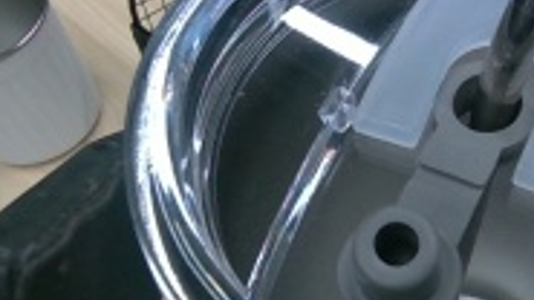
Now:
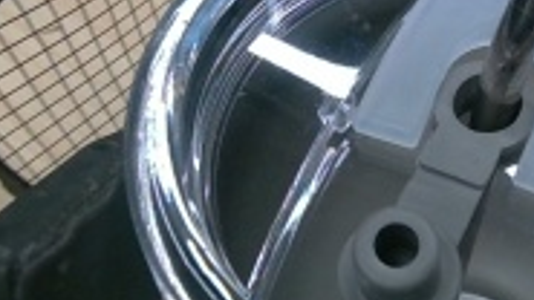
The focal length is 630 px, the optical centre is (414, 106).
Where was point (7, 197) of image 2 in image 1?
hidden
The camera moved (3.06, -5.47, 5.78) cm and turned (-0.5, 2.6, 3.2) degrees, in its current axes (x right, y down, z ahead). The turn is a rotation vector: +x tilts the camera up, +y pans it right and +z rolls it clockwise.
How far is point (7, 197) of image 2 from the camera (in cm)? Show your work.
Same point in image 1: hidden, so can't triangulate
Depth by eye: about 38.4 cm
